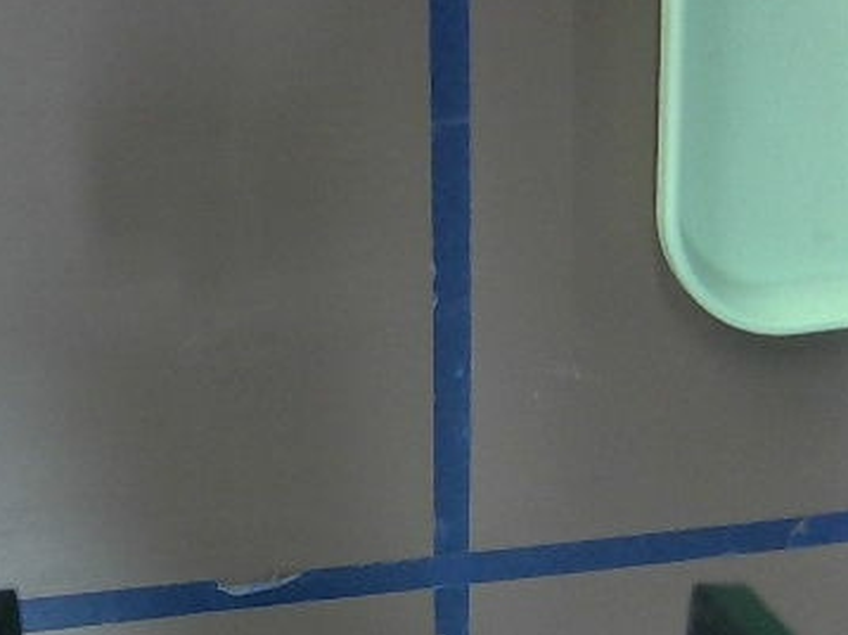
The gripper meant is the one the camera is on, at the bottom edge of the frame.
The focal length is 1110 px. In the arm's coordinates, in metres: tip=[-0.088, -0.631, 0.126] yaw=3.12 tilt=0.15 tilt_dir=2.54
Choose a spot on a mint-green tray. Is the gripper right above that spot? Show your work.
Mint-green tray: pixel (834, 88)
Spot straight below the gripper: (266, 362)
Gap right in the image ≈ 0.141 m
Gap up in the image ≈ 0.063 m
Image right, in the arm's axes = (cos(yaw), sin(yaw)) = (cos(3.12), sin(3.12)) = (-1.000, 0.022)
Image up, in the arm's axes = (-sin(yaw), cos(yaw)) = (-0.022, -1.000)
Move = gap right × image right + gap up × image up = 0.141 × (-1.000, 0.022) + 0.063 × (-0.022, -1.000) = (-0.142, -0.060) m
New position = tip + move = (-0.088, -0.631) + (-0.142, -0.060) = (-0.230, -0.691) m
Length of the move = √((-0.142)² + (-0.060)²) = 0.154 m
Lined up (within 0.02 m)? 0.154 ≥ 0.02, so no
